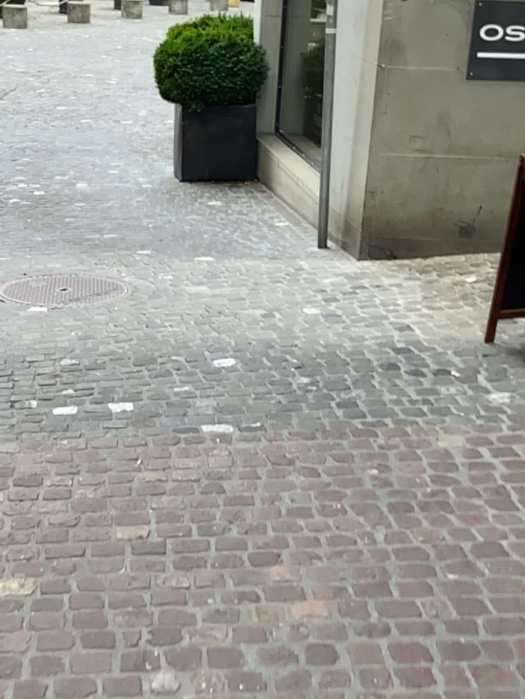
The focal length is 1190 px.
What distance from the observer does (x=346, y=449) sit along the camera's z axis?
4.07 metres

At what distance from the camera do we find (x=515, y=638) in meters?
2.84

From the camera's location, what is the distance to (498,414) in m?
4.41

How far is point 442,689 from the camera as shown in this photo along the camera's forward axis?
8.62 ft

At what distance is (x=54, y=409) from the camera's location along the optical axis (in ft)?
14.5

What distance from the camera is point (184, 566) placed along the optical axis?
3.22 meters

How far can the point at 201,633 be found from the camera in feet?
9.39
